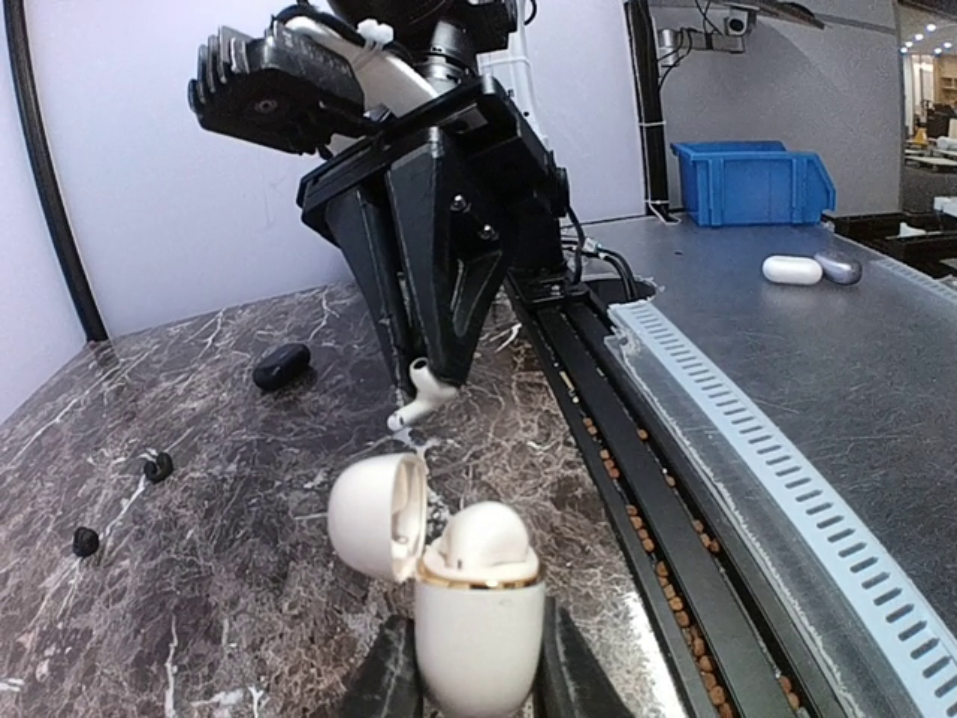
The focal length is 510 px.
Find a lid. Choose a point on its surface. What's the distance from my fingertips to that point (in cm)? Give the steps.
Where the fingertips would meet: pixel (478, 632), depth ≈ 9.2 cm
Lid: pixel (377, 500), depth ≈ 10.2 cm
Forward = object depth − fingertip depth = 10.2 − 9.2 = 1.0 cm
Right of the fingertips ≈ -2.1 cm
Down from the fingertips ≈ -2.5 cm
Total distance = √(forward² + right² + down²) = √(1.0² + (-2.1)² + (-2.5)²) = 3.4 cm
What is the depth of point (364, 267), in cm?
17.9
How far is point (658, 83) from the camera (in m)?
0.672
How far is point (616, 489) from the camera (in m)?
0.284
